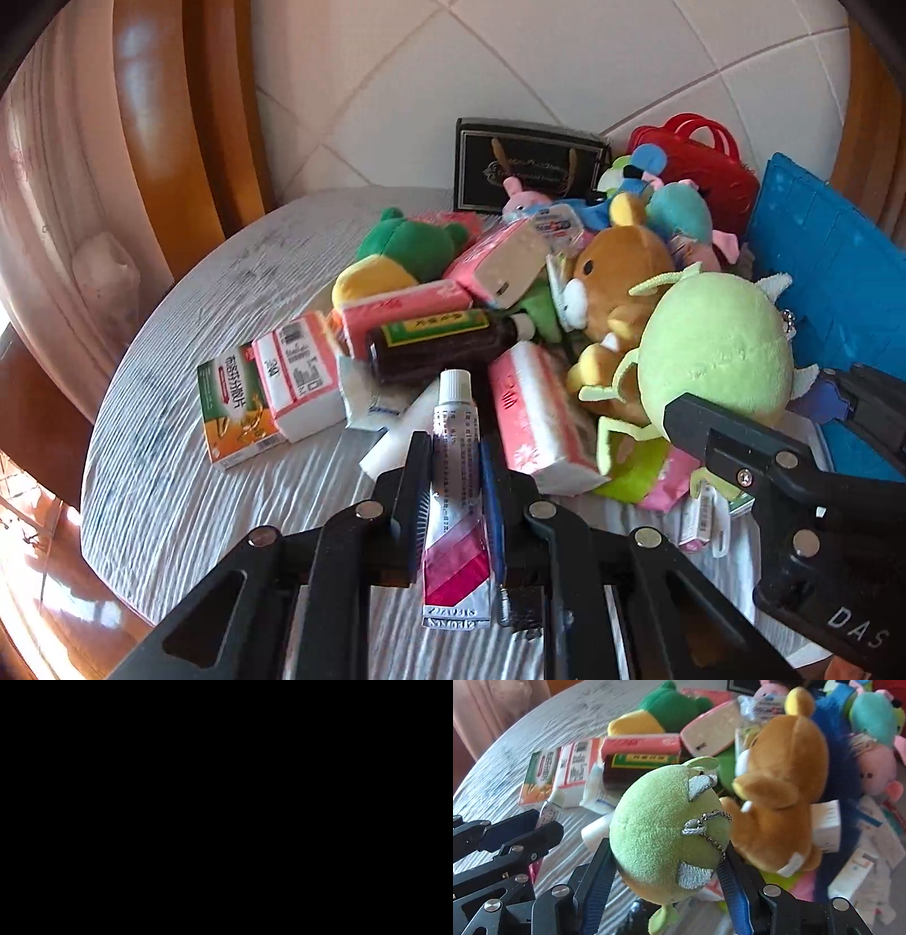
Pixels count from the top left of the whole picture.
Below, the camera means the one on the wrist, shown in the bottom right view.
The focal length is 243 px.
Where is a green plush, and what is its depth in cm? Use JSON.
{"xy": [670, 830], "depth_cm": 9.2}
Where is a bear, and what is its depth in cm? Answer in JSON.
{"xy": [783, 788], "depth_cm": 19.2}
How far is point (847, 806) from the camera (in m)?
0.232
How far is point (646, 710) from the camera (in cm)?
40.8
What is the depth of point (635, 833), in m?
0.097
